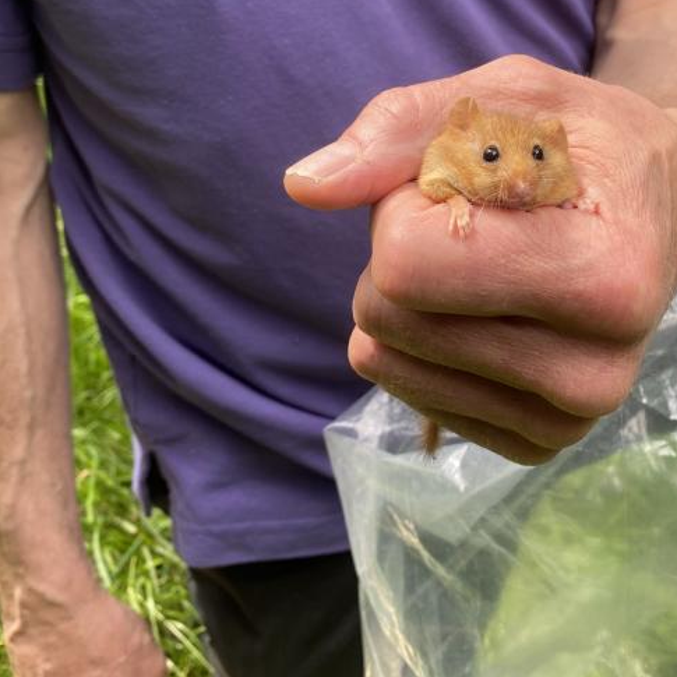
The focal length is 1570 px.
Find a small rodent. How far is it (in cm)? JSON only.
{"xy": [496, 176], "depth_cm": 43.8}
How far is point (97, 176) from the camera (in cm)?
63.6
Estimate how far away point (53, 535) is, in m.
0.64
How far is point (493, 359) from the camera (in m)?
0.46
